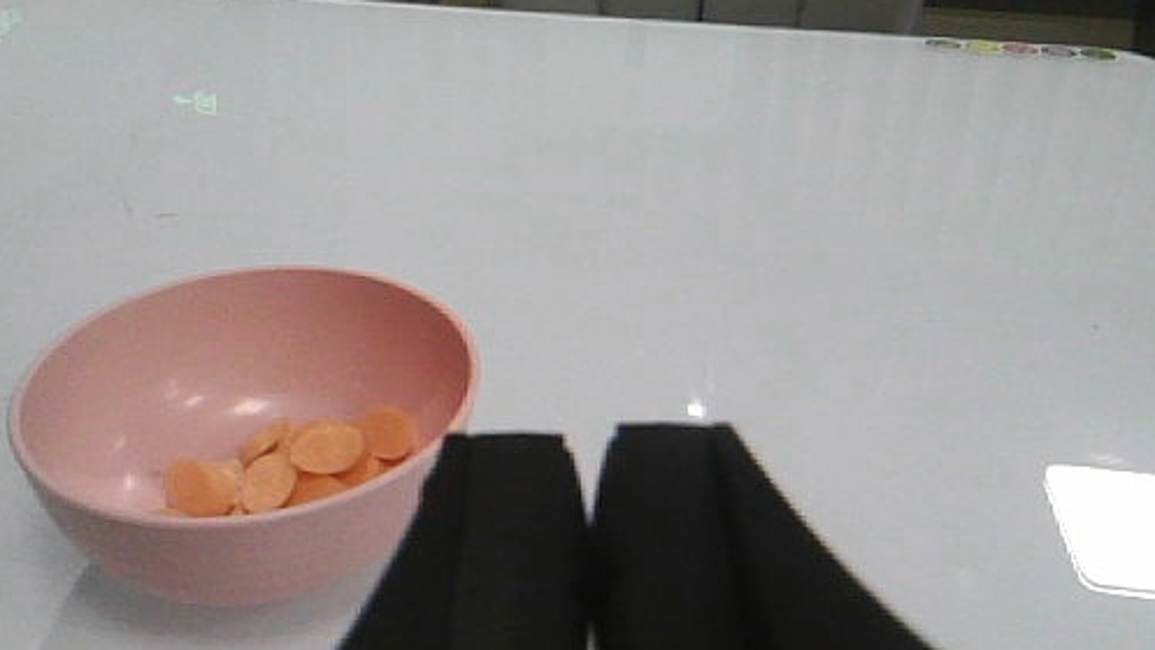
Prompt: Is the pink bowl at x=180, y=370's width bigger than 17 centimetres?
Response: nope

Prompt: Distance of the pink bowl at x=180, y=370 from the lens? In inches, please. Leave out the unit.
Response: 15.1

